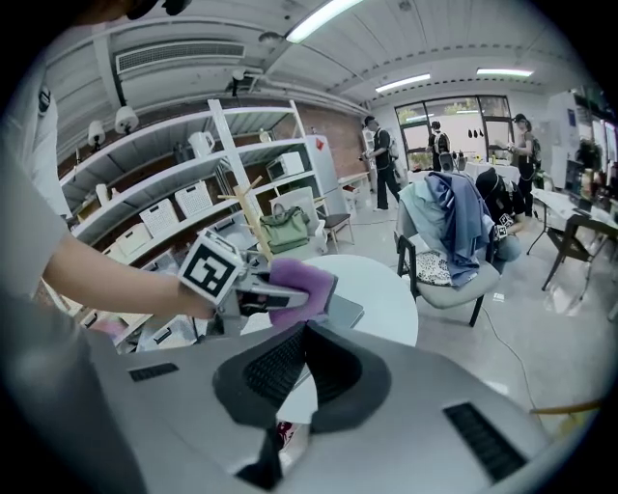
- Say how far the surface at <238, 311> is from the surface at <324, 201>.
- 1.95 metres
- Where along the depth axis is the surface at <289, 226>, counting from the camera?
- 1.32 metres
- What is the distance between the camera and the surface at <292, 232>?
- 1.28 metres
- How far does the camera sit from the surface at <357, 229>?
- 2.28 metres
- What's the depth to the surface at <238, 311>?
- 0.17 metres
